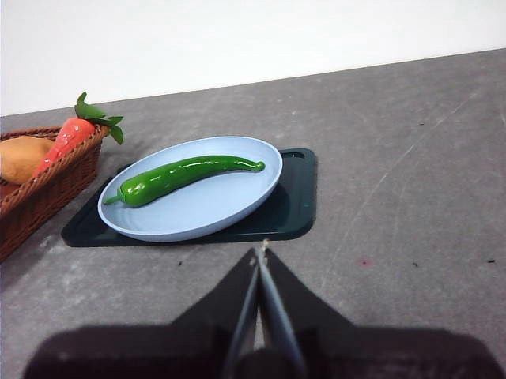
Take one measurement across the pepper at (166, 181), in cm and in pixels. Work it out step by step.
Real size ≈ 16.0 cm
Edges: (103, 200), (244, 158)
Size in pixels = √((244 - 103)² + (200 - 158)²) = 147 px
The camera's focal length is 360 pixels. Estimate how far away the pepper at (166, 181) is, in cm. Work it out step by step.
Depth = focal length × real size / size in pixels = 360 × 16.0 / 147 = 39.2 cm
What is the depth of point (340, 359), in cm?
5.2
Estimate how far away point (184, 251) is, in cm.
33.3
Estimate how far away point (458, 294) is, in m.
0.243
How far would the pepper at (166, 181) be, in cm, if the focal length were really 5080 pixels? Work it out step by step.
Depth = focal length × real size / size in pixels = 5080 × 16.0 / 147 = 552.9 cm
